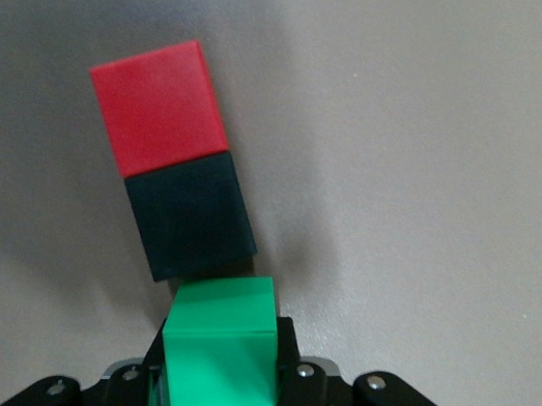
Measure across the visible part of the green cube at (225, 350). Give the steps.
True size ≈ 3.4 cm
Endpoints: (164, 352), (277, 349)
Apparent size = √((277 - 164)² + (352 - 349)²) = 113 px
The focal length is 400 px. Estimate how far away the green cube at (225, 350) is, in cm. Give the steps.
Distance from the camera = focal length · true size / apparent size = 400 · 3.4 / 113 = 12.0 cm
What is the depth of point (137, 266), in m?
0.16
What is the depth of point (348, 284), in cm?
17.0
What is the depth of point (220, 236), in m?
0.13
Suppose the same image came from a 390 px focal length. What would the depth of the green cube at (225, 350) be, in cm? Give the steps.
Distance from the camera = focal length · true size / apparent size = 390 · 3.4 / 113 = 11.7 cm
